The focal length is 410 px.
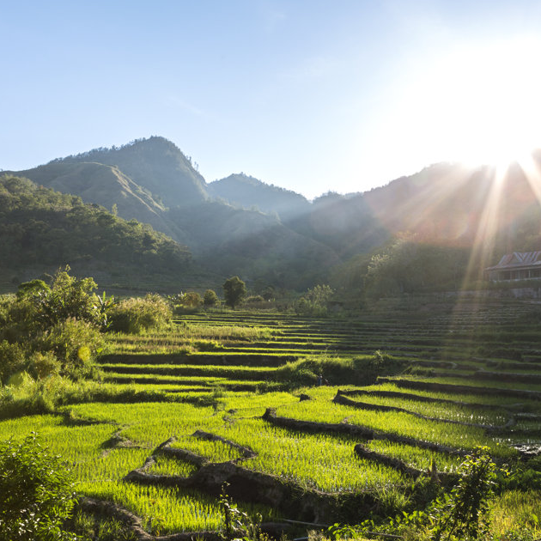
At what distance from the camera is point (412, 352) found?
2191 centimetres

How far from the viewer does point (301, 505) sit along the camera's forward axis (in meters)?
6.34

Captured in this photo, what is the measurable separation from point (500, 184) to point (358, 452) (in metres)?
89.8

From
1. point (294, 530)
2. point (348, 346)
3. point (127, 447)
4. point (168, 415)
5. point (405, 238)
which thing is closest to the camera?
point (294, 530)

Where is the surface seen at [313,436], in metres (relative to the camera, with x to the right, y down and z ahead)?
(0.89, 3.65, 9.15)

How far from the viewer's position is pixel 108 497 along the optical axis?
19.7 feet

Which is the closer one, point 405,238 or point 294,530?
point 294,530

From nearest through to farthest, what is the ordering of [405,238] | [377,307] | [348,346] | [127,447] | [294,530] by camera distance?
[294,530] → [127,447] → [348,346] → [377,307] → [405,238]

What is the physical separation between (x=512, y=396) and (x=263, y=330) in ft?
57.2

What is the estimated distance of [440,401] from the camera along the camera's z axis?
12796 mm

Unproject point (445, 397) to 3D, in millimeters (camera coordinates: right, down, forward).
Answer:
(5199, 3884, 13278)

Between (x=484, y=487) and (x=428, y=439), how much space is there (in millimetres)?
4783

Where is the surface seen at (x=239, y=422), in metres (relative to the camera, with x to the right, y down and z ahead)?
(-0.84, 3.85, 10.34)

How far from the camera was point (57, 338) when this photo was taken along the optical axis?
17.3m

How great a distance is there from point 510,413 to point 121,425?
10.1 metres

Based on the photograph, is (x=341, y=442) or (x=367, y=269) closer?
(x=341, y=442)

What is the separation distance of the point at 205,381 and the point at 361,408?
6679 mm

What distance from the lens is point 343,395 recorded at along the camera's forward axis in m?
13.4

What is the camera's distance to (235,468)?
6885 mm

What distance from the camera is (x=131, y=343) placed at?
73.5ft

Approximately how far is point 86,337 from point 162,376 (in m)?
4.97

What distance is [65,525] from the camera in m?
5.37

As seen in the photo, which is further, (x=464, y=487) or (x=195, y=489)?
(x=195, y=489)
